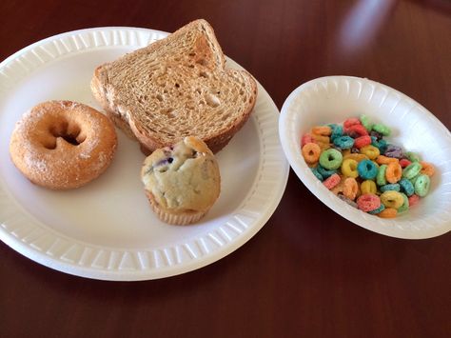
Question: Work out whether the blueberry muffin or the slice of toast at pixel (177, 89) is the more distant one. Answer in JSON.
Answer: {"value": "slice of toast"}

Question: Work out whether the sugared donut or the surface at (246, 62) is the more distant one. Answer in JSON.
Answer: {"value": "surface at (246, 62)"}

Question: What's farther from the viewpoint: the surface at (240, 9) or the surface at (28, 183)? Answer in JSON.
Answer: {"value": "surface at (240, 9)"}

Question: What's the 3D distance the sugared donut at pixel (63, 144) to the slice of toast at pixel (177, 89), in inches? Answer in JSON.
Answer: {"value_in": 4.1}

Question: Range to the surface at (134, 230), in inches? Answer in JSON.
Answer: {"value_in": 16.6}

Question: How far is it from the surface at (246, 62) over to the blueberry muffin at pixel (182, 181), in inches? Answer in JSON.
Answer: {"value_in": 6.9}

